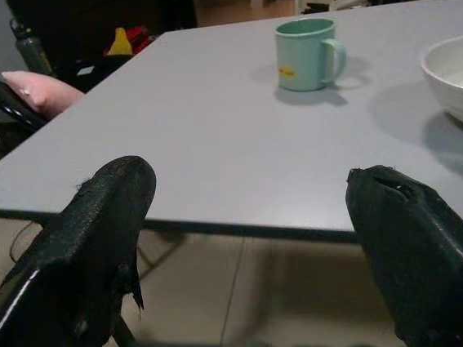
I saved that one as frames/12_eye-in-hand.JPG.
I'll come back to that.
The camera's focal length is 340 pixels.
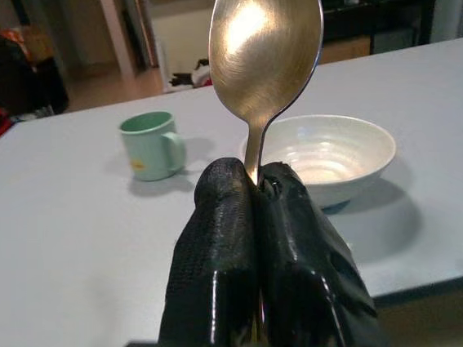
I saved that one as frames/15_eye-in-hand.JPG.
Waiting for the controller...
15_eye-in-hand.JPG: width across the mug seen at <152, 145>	0.074 m
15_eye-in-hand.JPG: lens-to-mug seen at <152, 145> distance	0.441 m
